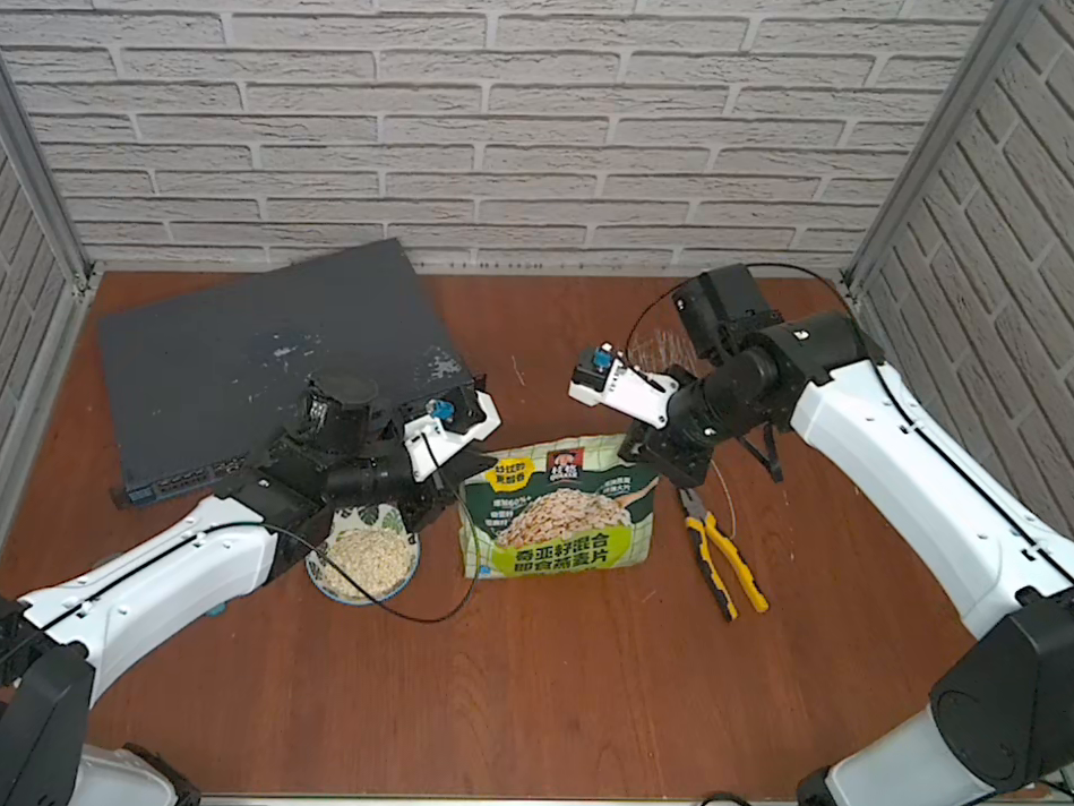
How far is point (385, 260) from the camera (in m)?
1.223
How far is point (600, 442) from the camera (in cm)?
80.2
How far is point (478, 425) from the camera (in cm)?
69.5
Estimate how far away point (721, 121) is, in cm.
107.6
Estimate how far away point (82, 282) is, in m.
1.256
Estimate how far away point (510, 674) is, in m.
0.865
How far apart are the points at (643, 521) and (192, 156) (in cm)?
75.0
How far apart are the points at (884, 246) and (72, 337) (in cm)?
118.2
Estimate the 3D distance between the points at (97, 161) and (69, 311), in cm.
24.9
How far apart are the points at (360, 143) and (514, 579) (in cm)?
59.5
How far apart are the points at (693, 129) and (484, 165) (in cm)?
27.9
